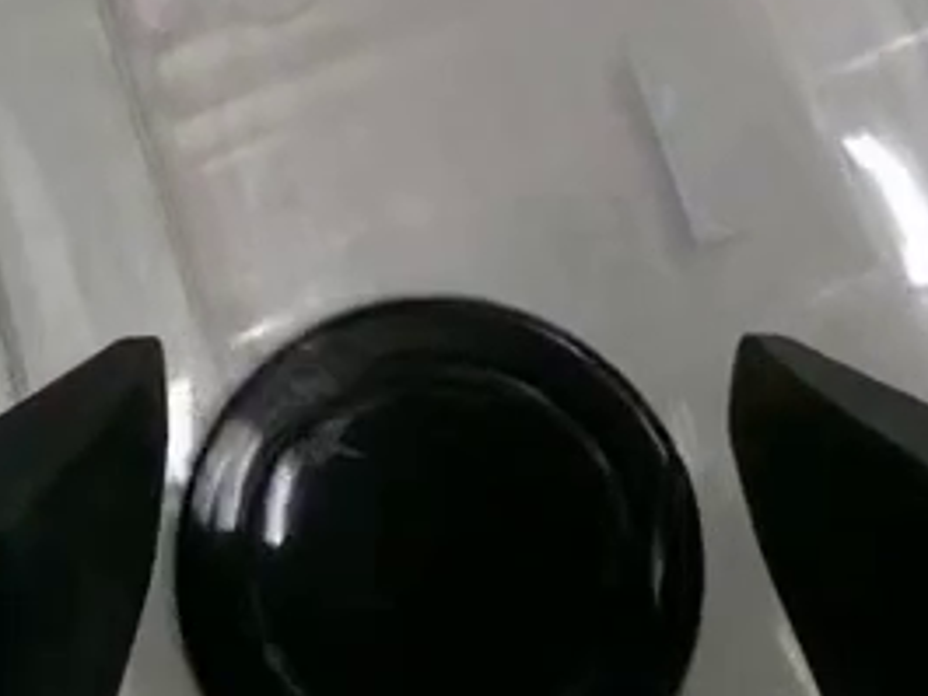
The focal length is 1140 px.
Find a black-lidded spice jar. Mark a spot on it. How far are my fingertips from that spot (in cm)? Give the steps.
Where the fingertips would meet: at (480, 402), depth ≈ 10.9 cm
Black-lidded spice jar: at (442, 561), depth ≈ 10.0 cm
Forward = object depth − fingertip depth = 10.0 − 10.9 = -0.9 cm
Right of the fingertips ≈ -0.4 cm
Down from the fingertips ≈ 1.3 cm
Total distance = √(forward² + right² + down²) = √((-0.9)² + (-0.4)² + 1.3²) = 1.6 cm
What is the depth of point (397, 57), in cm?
22.0
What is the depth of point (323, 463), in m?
0.10
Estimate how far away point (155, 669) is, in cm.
19.7
